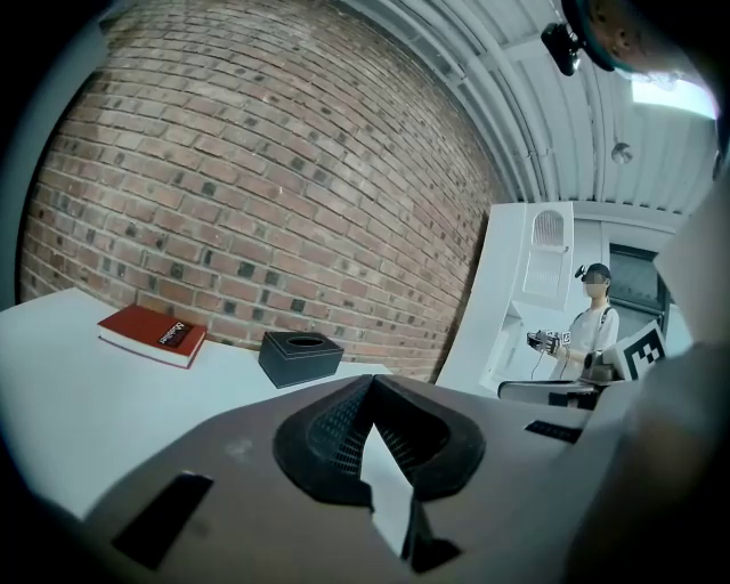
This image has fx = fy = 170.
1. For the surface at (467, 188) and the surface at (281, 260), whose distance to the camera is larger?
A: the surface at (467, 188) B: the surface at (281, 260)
A
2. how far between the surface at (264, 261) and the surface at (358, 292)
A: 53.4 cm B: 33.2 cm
B
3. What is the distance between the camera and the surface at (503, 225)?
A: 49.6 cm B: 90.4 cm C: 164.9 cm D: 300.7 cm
B
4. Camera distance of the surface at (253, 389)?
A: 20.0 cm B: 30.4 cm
B
